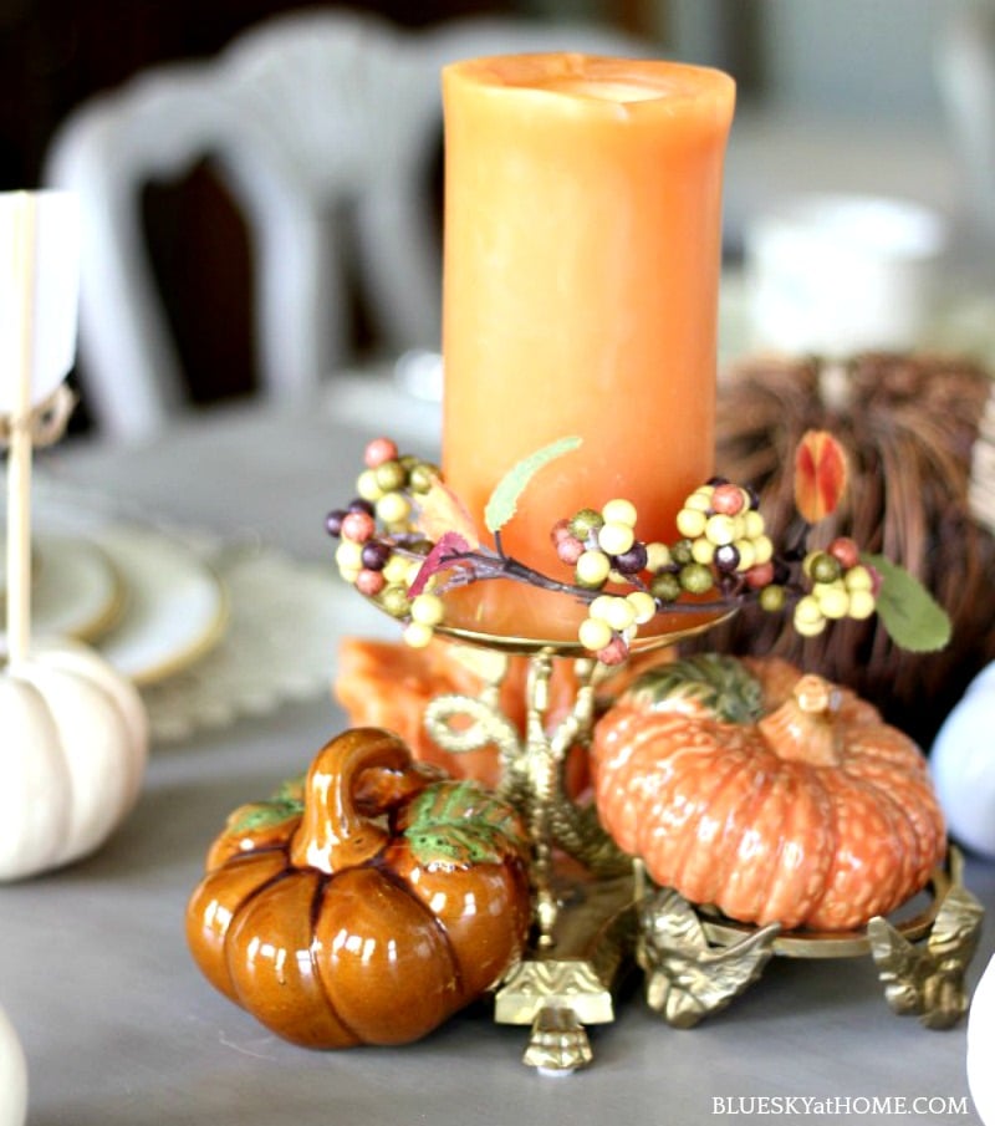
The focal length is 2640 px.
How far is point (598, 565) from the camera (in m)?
0.695
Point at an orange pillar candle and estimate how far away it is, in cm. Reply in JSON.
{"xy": [577, 297], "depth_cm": 71.5}
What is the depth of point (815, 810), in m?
0.726
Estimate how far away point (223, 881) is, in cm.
73.2
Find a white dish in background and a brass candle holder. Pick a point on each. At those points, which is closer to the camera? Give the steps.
White dish in background: pixel (159, 604), depth ≈ 102.3 cm
Brass candle holder: pixel (537, 750), depth ≈ 76.1 cm
Comparison: 76.1 < 102.3
Closer: brass candle holder
